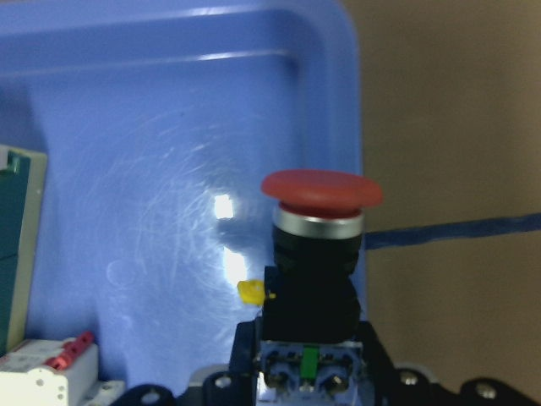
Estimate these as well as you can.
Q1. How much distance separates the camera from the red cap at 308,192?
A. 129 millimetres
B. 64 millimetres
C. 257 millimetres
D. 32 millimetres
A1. A

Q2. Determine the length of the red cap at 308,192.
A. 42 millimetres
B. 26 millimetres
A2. A

